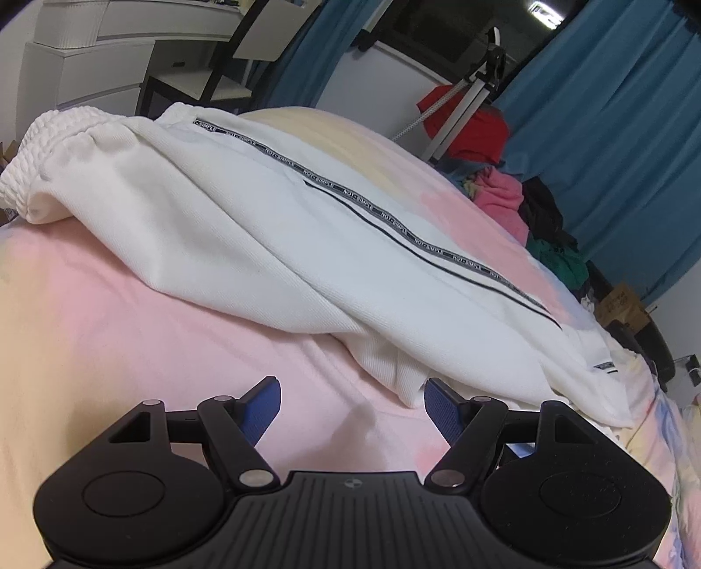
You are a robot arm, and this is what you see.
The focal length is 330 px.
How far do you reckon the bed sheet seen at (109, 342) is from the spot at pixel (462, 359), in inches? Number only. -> 9.2
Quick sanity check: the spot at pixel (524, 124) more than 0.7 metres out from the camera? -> Yes
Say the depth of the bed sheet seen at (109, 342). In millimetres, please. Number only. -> 155
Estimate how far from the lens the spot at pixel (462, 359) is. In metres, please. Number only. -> 0.222
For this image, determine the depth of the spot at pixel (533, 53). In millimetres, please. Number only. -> 1188
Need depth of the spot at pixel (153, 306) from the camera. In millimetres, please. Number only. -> 186
